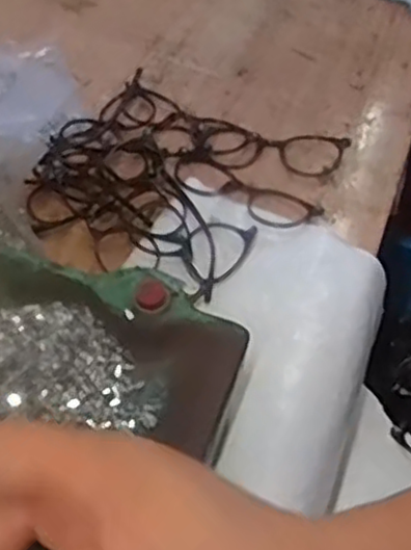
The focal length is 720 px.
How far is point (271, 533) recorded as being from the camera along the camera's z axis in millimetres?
221

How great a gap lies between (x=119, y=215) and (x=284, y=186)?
176mm

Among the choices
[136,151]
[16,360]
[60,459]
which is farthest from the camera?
[136,151]

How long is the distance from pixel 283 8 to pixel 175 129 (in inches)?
18.14

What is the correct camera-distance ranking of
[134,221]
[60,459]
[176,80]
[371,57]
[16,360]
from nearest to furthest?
[60,459] → [16,360] → [134,221] → [176,80] → [371,57]

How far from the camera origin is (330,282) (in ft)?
2.065

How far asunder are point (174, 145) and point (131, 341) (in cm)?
29.7

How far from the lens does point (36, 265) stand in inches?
20.18

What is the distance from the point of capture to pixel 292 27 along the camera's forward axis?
3.392 ft

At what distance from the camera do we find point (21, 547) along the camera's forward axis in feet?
0.764

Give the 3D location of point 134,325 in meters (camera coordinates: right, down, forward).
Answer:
(-0.047, 0.033, 0.484)

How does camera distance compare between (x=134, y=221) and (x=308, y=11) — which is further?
(x=308, y=11)

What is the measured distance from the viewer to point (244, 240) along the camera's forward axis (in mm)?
633

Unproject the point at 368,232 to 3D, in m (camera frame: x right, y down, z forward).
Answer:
(0.156, -0.041, 0.685)

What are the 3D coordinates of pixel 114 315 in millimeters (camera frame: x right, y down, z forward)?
(-61, 27, 489)

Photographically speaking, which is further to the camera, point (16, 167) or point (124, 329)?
point (16, 167)

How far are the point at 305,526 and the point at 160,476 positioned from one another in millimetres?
52

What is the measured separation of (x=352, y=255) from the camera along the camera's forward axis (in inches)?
25.81

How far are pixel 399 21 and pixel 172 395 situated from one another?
923 mm

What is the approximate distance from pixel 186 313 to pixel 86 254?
0.165m

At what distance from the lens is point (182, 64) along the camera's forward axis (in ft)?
2.724

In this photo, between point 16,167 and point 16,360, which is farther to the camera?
point 16,167

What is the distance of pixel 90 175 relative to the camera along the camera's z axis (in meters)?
0.685
